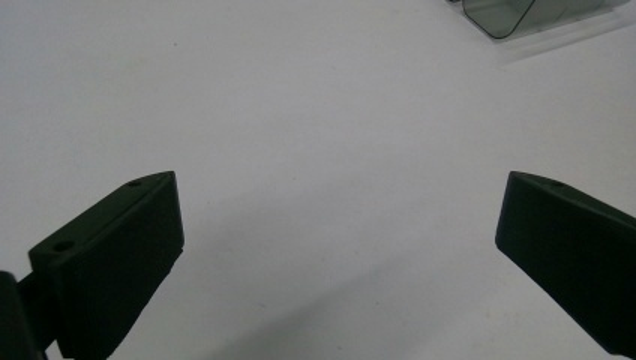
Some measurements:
The point at <339, 246> nearer to the lens than the box seen at <498, 15>? Yes or no? -> yes
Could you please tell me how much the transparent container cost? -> Sorry, the photo can't show its price.
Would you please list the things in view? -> There are two dark gripper fingers, a see-through greyish container and a pale surface.
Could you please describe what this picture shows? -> Two dark gripper fingers reach in from the left and right over a mostly bare, pale surface, with part of a clear, greyish container visible at the top right.
